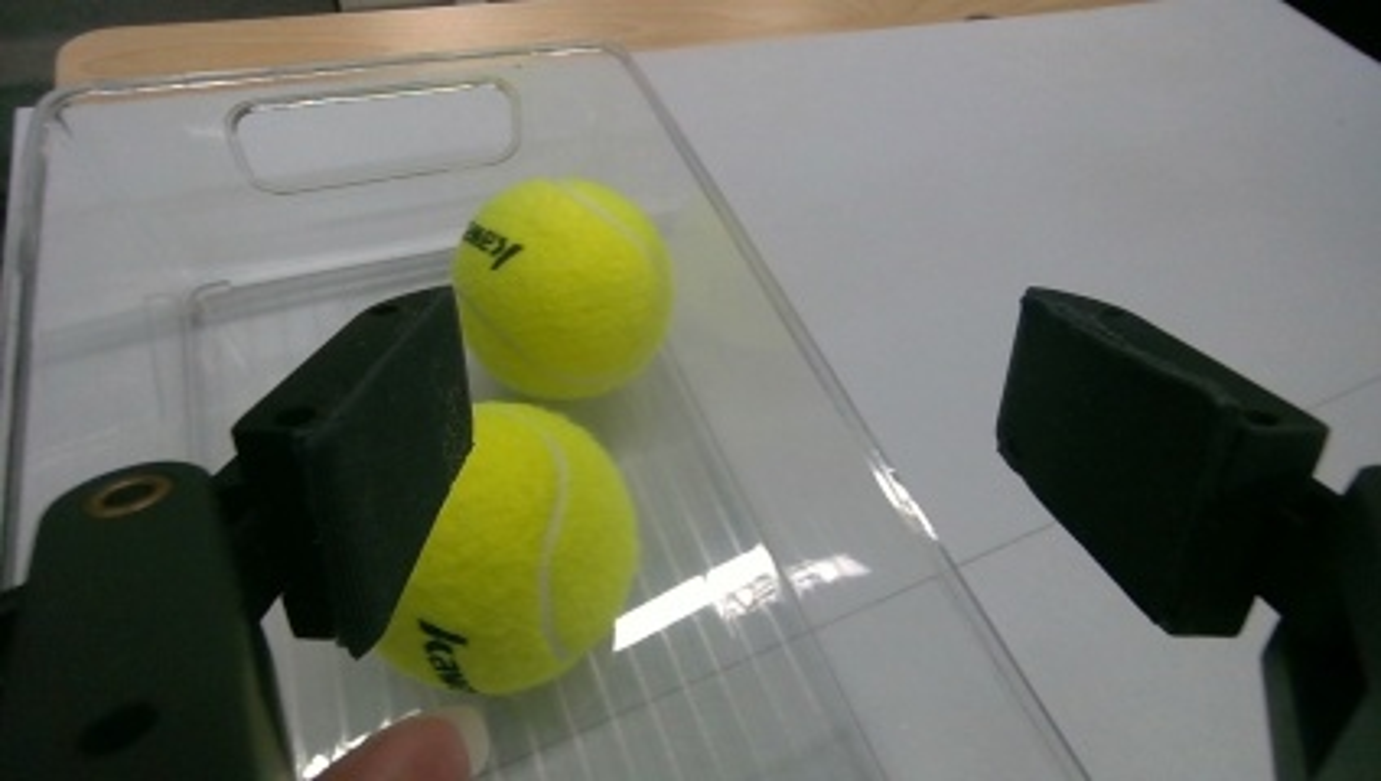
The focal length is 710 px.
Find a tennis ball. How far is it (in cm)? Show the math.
Position in the image: (516, 593)
Endpoints: (474, 691), (579, 431)
Size in the image = sqrt((579 - 474)^2 + (691 - 431)^2) = 280 px
Actual size ≈ 5.9 cm
Distance = focal length * actual size / size in the image = 710 * 5.9 / 280 = 15.0 cm
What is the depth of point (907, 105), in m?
0.38
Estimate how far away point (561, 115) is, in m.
0.31
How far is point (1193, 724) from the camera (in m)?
0.21
